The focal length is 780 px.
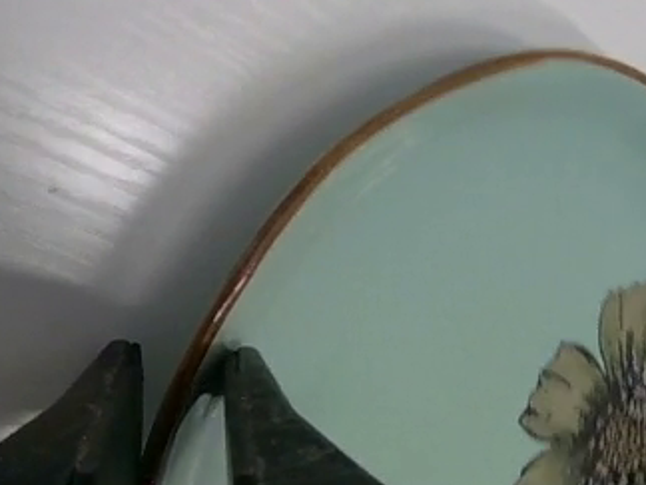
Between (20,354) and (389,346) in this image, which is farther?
(389,346)

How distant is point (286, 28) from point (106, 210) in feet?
0.160

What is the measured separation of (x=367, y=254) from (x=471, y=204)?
0.101 feet

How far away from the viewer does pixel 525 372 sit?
213 mm

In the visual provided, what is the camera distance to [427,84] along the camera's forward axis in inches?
6.89

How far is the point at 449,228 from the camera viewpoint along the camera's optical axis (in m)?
0.181

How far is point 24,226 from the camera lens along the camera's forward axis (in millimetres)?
126

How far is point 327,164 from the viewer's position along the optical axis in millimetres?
158

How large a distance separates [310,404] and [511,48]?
94mm

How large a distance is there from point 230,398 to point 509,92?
9.9 centimetres

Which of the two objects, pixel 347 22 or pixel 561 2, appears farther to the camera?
pixel 561 2

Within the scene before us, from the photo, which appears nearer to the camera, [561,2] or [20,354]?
[20,354]

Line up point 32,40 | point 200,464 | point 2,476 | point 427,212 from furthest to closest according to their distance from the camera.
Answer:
point 427,212 → point 200,464 → point 32,40 → point 2,476

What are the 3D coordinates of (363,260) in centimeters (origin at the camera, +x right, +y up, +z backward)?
(0.8, -0.4, -16.7)

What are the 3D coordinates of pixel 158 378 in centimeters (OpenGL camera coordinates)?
(-3.2, -2.7, -14.9)

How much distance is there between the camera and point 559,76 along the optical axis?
18.2cm

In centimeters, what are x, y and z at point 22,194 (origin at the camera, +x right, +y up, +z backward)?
(-5.0, 0.8, -12.5)

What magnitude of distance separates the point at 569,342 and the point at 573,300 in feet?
0.040

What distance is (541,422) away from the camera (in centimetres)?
22.3

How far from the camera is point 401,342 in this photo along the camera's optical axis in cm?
18.1

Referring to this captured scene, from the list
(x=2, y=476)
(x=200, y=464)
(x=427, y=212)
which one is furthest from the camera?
(x=427, y=212)

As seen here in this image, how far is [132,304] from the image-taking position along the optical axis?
5.61 inches

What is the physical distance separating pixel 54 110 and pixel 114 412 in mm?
52
